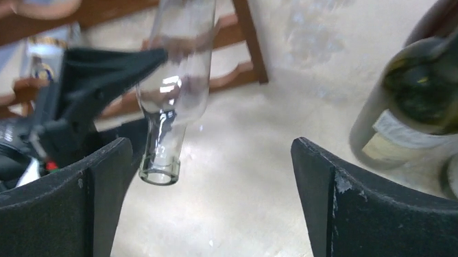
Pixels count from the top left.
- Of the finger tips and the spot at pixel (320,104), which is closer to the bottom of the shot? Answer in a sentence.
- The finger tips are nearer the bottom of the shot than the spot at pixel (320,104).
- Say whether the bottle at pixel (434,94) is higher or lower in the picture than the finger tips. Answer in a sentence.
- The bottle at pixel (434,94) is higher in the picture.
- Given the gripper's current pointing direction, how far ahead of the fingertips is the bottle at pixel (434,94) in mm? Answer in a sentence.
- Along the tool axis, the bottle at pixel (434,94) sits beyond the tool tip by 54 millimetres.
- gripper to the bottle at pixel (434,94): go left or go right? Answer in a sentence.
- Measured against the claw, the bottle at pixel (434,94) lies right.
